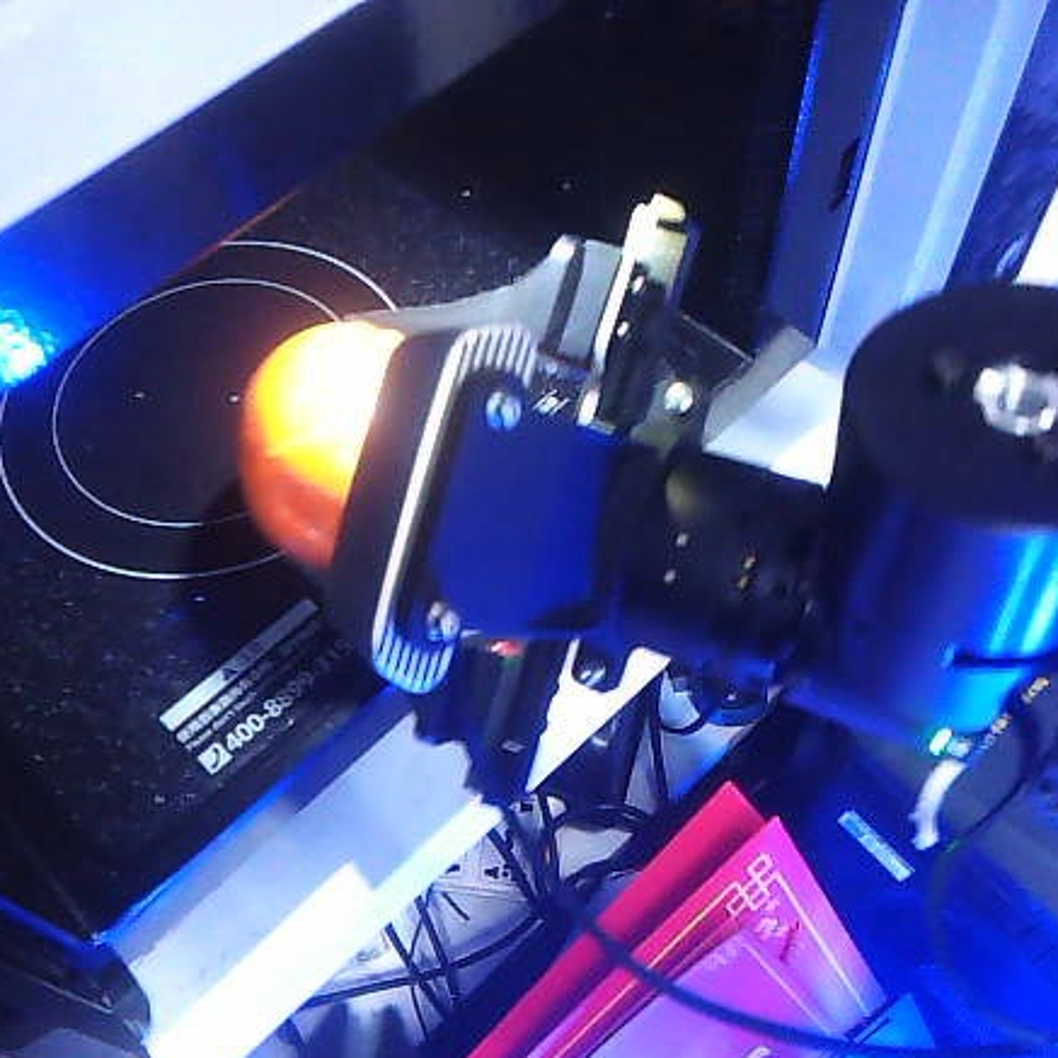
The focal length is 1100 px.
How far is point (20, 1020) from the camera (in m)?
0.248
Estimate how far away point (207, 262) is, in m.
0.450
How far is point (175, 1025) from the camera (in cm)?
35.1
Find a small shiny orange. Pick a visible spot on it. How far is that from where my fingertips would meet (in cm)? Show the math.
Where the fingertips would meet: pixel (363, 1024), depth ≈ 9.5 cm
Small shiny orange: pixel (313, 393), depth ≈ 31.4 cm
Forward = object depth - fingertip depth = 31.4 - 9.5 = 21.9 cm
Right of the fingertips ≈ -3.6 cm
Down from the fingertips ≈ -9.2 cm
Distance = sqrt(forward^2 + right^2 + down^2) = sqrt(21.9^2 + (-3.6)^2 + (-9.2)^2) = 24.0 cm
